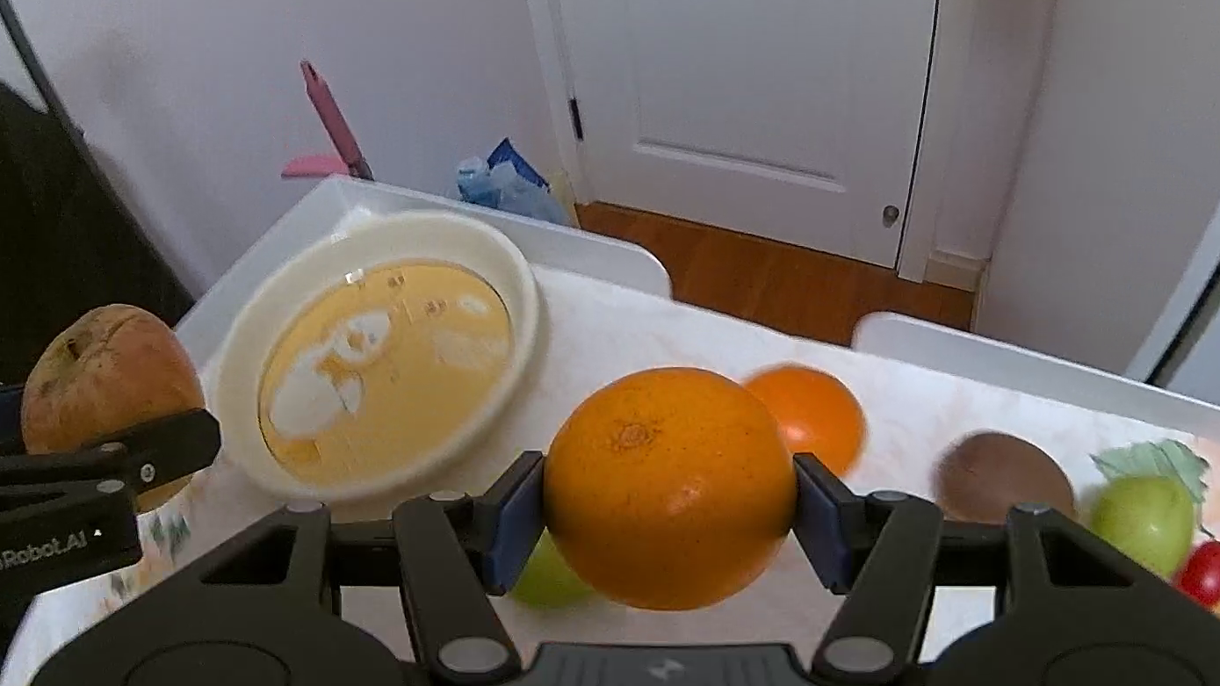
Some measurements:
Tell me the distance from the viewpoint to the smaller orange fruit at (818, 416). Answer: 10.1 inches
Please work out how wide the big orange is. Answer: 1.9 inches
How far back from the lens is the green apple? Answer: 8.0 inches
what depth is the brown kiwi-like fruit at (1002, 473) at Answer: 9.5 inches
